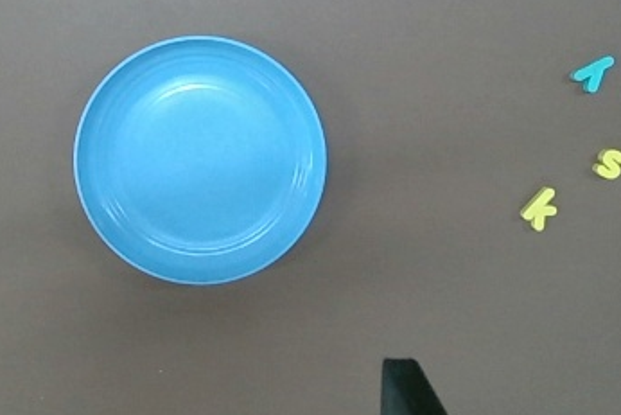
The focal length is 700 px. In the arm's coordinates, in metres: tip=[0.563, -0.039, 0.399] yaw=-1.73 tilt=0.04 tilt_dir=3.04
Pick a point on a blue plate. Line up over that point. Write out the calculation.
Blue plate: at (200, 148)
Where the gripper would land: (209, 126)
Error right in the picture ~ -0.007 m
Error up in the picture ~ -0.017 m
Picture right, in the arm's axes = (cos(yaw), sin(yaw)) = (cos(-1.73), sin(-1.73)) = (-0.159, -0.987)
Picture up, in the arm's axes = (-sin(yaw), cos(yaw)) = (0.987, -0.159)
Move = error right * picture right + error up * picture up = -0.007 * (-0.159, -0.987) + (-0.017) * (0.987, -0.159) = (-0.016, 0.010) m
New position = tip + move = (0.563, -0.039) + (-0.016, 0.010) = (0.547, -0.029) m
Length of the move = sqrt((-0.016)**2 + 0.010**2) = 0.019 m
Already lined up (within 0.02 m)? 0.019 < 0.02, so yes
